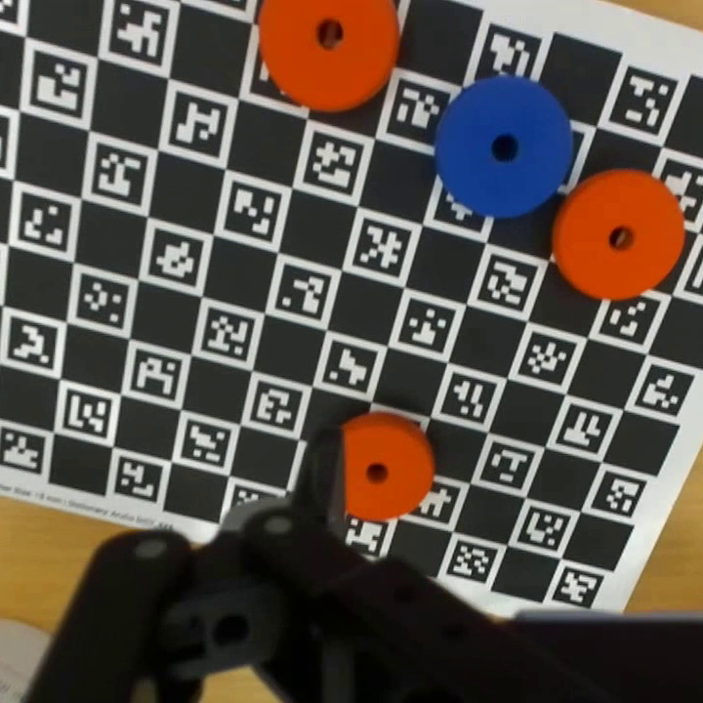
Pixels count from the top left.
- the blue disc at pixel <499, 112> grasp width: 3.8 cm
- distance camera to the blue disc at pixel <499, 112>: 19.3 cm
